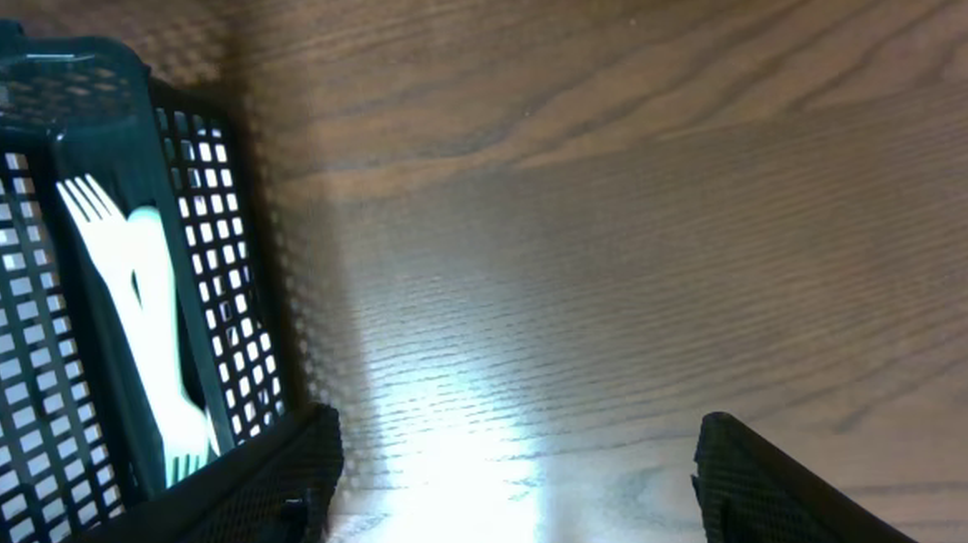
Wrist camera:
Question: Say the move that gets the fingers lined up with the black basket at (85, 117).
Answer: Left by 8.6in, then up by 0.9in.

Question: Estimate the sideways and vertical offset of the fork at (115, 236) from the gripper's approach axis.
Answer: Left by 8.5in, then down by 1.6in.

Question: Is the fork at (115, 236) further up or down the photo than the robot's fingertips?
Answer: Up.

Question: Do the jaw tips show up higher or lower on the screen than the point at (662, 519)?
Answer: Higher.

